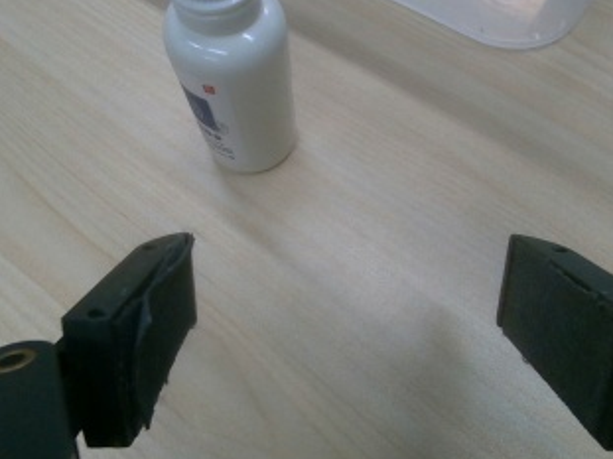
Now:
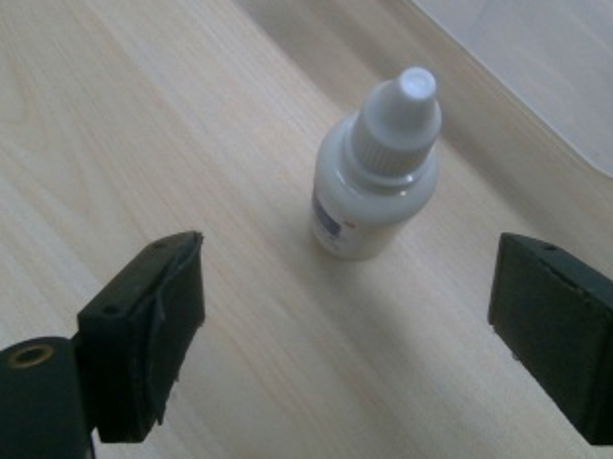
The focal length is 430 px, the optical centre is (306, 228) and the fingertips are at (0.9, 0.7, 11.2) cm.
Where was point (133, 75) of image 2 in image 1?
[16, 60]
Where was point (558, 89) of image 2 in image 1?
out of view
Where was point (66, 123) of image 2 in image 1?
out of view
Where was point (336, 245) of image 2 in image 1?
[227, 147]
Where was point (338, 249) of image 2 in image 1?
[232, 154]
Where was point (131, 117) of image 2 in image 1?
[17, 95]
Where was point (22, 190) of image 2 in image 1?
out of view
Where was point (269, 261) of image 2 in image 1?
[173, 193]
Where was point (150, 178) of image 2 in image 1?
[43, 144]
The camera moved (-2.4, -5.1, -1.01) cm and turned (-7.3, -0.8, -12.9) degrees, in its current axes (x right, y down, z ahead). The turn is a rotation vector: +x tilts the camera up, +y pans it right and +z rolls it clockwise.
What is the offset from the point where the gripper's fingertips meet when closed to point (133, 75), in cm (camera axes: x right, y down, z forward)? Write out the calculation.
Match in image 1: (16, 60)
Lens distortion: small
Corrected for the turn = (16, 60) rotated by (7.3, 0.8, 12.9) degrees = (58, -70)
Shift in y = -70 − 75 = -145 px
Pixels from centre = -70 − 228 = -298 px
Depth = (focal length × move down − pixels from centre × move ahead) / shift = (430 × (-5.1) − (-298) × (-1.01)) / (-145) = (-2193 − 300.98) / (-145) = -2493.98 / (-145) = 17.2 cm
Right of the camera = (x − centre x) × depth / focal length = (133 − 306) × 17.2 / 430 = -6.9 cm
Down from the camera = (y − centre y) × depth / focal length = (75 − 228) × 17.2 / 430 = -6.1 cm
Offset = (right, down, depth) − fingertips = (-6.9, -6.1, 17.2) − (0.9, 0.7, 11.2) = (-7.8, -6.8, 6.0) cm
Would the fingertips close on that exact spot? no
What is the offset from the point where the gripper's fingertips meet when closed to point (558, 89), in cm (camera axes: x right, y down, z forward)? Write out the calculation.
Match in image 1: out of view, so can't triangulate
Estimated depth ≈ 17.1 cm
Right of the camera = (x − centre x) × depth / focal length = (558 − 306) × 17.1 / 430 = 10.0 cm
Down from the camera = (y − centre y) × depth / focal length = (89 − 228) × 17.1 / 430 = -5.5 cm
Offset = (right, down, depth) − fingertips = (10.0, -5.5, 17.1) − (0.9, 0.7, 11.2) = (9.1, -6.2, 5.9) cm
Would the fingertips close on that exact spot? no
